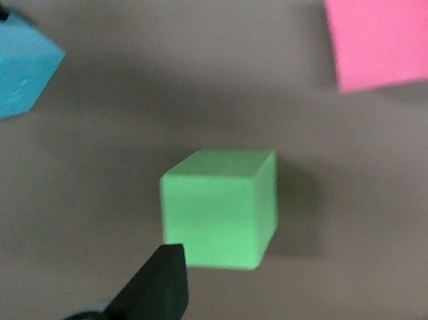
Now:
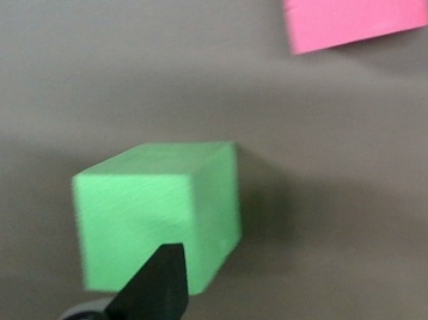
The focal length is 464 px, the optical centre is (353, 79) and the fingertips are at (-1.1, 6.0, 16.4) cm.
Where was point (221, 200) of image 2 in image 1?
[269, 195]
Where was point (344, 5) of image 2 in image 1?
[379, 59]
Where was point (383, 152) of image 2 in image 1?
[397, 160]
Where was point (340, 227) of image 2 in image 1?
[361, 218]
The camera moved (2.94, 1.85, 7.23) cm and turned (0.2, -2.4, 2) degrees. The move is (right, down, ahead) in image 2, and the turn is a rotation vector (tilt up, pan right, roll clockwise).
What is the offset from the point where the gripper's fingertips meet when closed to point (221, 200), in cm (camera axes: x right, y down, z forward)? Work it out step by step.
Match in image 1: (269, 195)
Lens distortion: small
With the camera's turn undone = (269, 195) rotated by (-0.2, 2.4, -2) degrees = (293, 198)
Parallax in x = 293 - 221 = 72 px
Pixels from centre = 293 - 353 = -60 px
Depth = (focal length × move right - pixels from centre × move ahead) / parallax = (464 × 2.94 - (-60) × 7.23) / 72 = (1364.16 - (-433.8)) / 72 = 1797.96 / 72 = 25.0 cm
Right of the camera = (x - centre x) × depth / focal length = (221 - 353) × 25.0 / 464 = -7.1 cm
Down from the camera = (y - centre y) × depth / focal length = (200 - 79) × 25.0 / 464 = 6.5 cm
Offset = (right, down, depth) - fingertips = (-7.1, 6.5, 25.0) - (-1.1, 6.0, 16.4) = (-6.0, 0.5, 8.6) cm
Between the fingers? no
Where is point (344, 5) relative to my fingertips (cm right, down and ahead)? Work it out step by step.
Match in image 1: (379, 59)
Lens distortion: small
With the camera's turn undone = (379, 59) rotated by (-0.2, 2.4, -2) degrees = (398, 59)
Parallax in x = 398 - 344 = 54 px
Pixels from centre = 398 - 353 = 45 px
Depth = (focal length × move right - pixels from centre × move ahead) / parallax = (464 × 2.94 - 45 × 7.23) / 54 = (1364.16 - 325.35) / 54 = 1038.81 / 54 = 19.2 cm
Right of the camera = (x - centre x) × depth / focal length = (344 - 353) × 19.2 / 464 = -0.4 cm
Down from the camera = (y - centre y) × depth / focal length = (5 - 79) × 19.2 / 464 = -3.1 cm
Offset = (right, down, depth) - fingertips = (-0.4, -3.1, 19.2) - (-1.1, 6.0, 16.4) = (0.7, -9.1, 2.8) cm
Between the fingers? no
